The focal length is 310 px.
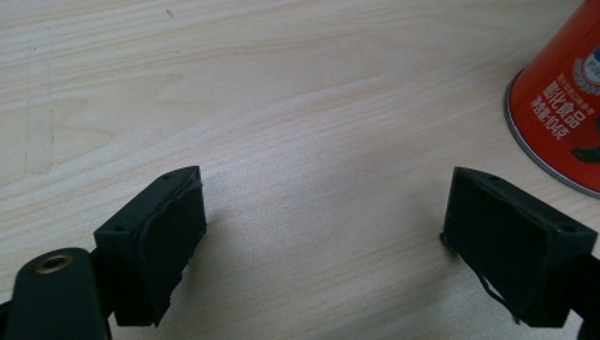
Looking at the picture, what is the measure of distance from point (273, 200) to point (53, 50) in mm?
132

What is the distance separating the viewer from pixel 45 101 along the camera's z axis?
0.130m

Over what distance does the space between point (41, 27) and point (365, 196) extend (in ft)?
0.583

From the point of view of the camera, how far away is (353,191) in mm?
111

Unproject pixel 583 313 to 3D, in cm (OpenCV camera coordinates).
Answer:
(5.4, 2.7, 5.8)

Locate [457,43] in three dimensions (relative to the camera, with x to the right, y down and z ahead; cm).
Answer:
(7.6, -6.1, 14.8)

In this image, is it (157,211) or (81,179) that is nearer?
(157,211)

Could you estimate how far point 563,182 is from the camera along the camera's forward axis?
111mm

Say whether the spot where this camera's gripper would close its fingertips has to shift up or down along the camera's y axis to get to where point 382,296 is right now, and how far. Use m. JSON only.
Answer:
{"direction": "down", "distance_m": 0.032}

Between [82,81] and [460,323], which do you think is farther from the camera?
[82,81]

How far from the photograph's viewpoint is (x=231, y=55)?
0.143 meters

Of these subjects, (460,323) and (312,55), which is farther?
(312,55)

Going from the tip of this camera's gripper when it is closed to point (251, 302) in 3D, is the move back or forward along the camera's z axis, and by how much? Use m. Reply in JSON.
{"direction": "back", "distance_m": 0.020}

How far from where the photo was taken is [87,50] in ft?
0.476

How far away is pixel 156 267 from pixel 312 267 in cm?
4.9

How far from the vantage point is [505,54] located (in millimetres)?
144

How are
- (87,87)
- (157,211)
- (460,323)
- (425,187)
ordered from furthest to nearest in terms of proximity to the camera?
(87,87)
(425,187)
(460,323)
(157,211)

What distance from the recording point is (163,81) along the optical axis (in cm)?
13.6

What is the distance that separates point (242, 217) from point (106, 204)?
49 millimetres

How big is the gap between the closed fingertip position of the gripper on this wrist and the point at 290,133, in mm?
27

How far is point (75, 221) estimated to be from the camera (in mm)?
106

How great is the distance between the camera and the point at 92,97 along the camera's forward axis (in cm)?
13.1

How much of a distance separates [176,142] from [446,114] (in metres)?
0.111

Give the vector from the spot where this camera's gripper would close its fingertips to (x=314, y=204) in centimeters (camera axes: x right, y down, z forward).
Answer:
(-0.4, 0.5, -0.5)

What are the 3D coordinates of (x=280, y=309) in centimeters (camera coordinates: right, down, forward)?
(-0.6, 4.2, 9.3)

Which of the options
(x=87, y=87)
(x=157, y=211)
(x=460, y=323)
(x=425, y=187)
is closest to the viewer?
(x=157, y=211)
